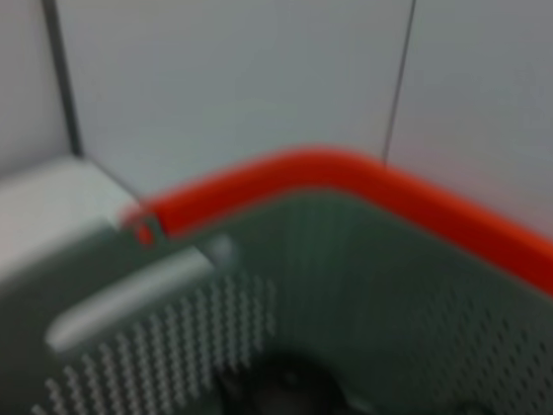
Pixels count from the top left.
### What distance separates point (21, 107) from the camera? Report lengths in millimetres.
approx. 612 mm

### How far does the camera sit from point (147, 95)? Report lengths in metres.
approx. 0.546 m

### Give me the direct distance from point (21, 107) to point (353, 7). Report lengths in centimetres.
approx. 40.5 cm

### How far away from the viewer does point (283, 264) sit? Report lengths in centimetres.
approx. 38.4 cm

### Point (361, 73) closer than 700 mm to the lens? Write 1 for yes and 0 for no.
1

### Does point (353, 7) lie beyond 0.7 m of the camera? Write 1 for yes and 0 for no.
0

